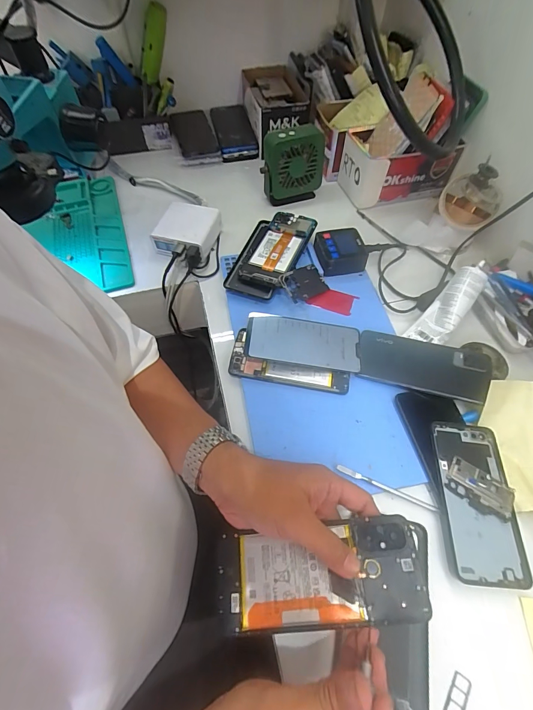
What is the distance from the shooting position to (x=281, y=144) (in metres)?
0.532

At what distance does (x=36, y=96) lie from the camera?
397 mm

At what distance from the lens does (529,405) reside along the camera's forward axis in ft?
1.323

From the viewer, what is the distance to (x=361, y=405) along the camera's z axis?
0.407 metres

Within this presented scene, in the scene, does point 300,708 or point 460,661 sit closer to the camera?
point 300,708

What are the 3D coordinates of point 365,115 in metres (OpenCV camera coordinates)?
(0.176, -0.425, 0.601)

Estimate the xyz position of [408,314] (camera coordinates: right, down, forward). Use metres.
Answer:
(0.205, -0.059, 0.490)

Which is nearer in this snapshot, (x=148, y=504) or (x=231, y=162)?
(x=148, y=504)

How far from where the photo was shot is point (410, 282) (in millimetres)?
534

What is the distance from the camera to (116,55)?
2.090 ft

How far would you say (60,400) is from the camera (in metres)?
0.223

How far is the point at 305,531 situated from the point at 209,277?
38.7 cm

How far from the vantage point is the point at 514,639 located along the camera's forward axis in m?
0.305

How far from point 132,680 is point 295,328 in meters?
0.386

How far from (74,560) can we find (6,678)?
0.190 ft

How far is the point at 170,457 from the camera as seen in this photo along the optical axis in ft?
1.066

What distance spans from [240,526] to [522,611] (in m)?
0.274

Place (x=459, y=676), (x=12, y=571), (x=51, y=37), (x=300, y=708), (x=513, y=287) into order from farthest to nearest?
(x=51, y=37)
(x=513, y=287)
(x=459, y=676)
(x=300, y=708)
(x=12, y=571)

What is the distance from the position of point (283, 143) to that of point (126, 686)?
2.218ft

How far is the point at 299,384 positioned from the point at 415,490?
171 millimetres

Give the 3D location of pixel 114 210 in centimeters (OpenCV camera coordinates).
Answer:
(-27.3, -25.9, 60.8)

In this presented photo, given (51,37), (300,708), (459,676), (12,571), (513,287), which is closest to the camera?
(12,571)

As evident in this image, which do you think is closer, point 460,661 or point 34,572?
point 34,572
